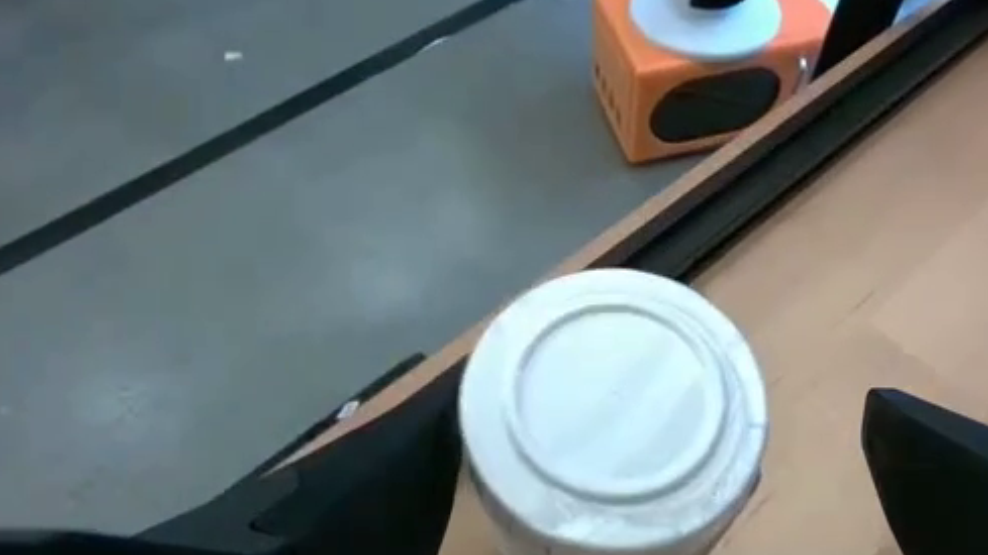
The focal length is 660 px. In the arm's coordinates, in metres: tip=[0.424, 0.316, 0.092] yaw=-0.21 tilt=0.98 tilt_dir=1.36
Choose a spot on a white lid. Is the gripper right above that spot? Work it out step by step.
White lid: pixel (611, 408)
Going straight down, the gripper lands at: (646, 417)
Error right in the picture ≈ -0.007 m
Error up in the picture ≈ -0.007 m
Picture right, in the arm's axes = (cos(yaw), sin(yaw)) = (cos(-0.21), sin(-0.21)) = (0.978, -0.208)
Picture up, in the arm's axes = (-sin(yaw), cos(yaw)) = (0.208, 0.978)
Move = error right × picture right + error up × picture up = -0.007 × (0.978, -0.208) + (-0.007) × (0.208, 0.978) = (-0.008, -0.005) m
New position = tip + move = (0.424, 0.316) + (-0.008, -0.005) = (0.416, 0.311) m
Distance to move = √((-0.008)² + (-0.005)²) = 0.009 m
Lined up (within 0.02 m)? 0.009 < 0.02, so yes
